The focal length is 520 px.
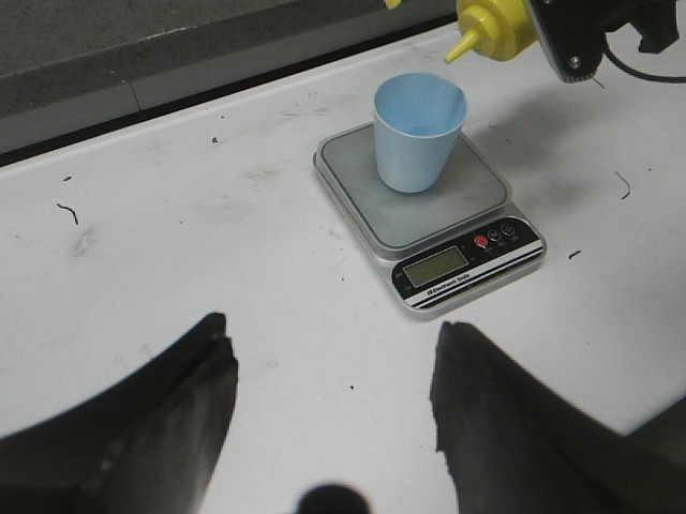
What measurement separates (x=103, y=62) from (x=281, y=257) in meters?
0.248

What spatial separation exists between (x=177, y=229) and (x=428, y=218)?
230mm

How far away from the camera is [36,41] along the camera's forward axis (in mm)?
490

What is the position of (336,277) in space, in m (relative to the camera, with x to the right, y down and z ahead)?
(-0.007, 0.039, 0.462)

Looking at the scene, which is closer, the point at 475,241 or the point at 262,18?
the point at 475,241

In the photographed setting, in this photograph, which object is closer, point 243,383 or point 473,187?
point 243,383

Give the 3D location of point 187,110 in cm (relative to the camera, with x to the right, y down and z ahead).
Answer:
(-17.3, -13.5, 58.1)

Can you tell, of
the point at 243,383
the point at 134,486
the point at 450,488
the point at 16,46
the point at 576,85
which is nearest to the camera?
the point at 134,486

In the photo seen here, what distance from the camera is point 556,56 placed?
0.320 metres

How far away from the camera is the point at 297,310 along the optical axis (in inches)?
17.42

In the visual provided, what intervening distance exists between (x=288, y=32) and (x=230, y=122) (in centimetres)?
11.5

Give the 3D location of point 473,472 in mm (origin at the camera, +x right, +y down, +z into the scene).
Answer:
(24, 44, 97)

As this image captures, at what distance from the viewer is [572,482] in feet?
0.216

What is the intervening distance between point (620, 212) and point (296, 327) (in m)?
0.330

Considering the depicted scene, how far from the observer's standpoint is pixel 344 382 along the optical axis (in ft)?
1.336

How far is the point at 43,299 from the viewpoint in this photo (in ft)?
1.457

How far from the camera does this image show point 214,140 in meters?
0.555

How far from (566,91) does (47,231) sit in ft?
1.864

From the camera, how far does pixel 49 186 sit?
51.4 centimetres

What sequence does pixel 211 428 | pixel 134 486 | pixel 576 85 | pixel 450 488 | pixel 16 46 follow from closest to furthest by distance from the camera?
pixel 134 486
pixel 211 428
pixel 450 488
pixel 16 46
pixel 576 85

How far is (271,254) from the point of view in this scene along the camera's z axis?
47.5cm

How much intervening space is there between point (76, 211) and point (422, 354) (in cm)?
34.4

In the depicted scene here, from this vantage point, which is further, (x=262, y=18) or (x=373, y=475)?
(x=262, y=18)
